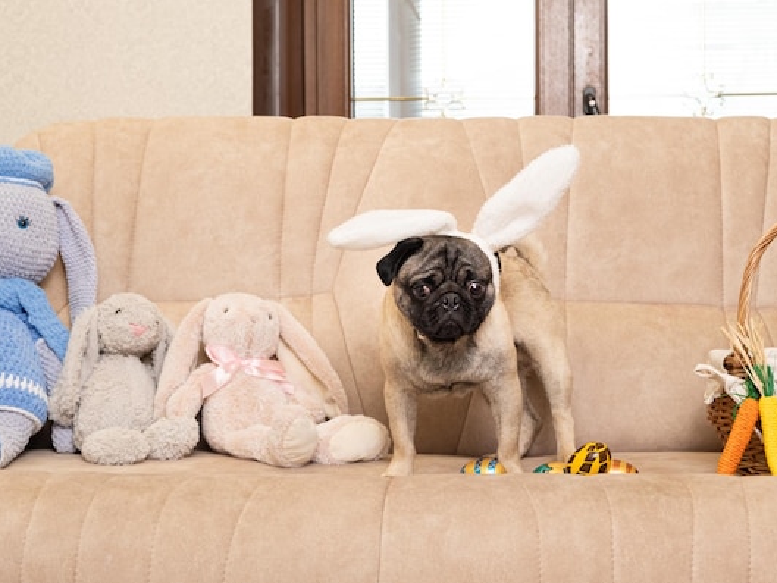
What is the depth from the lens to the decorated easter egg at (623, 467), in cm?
152.1
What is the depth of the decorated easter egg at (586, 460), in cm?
151.5
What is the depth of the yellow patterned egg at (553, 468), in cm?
154.0
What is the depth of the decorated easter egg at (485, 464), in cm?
155.2
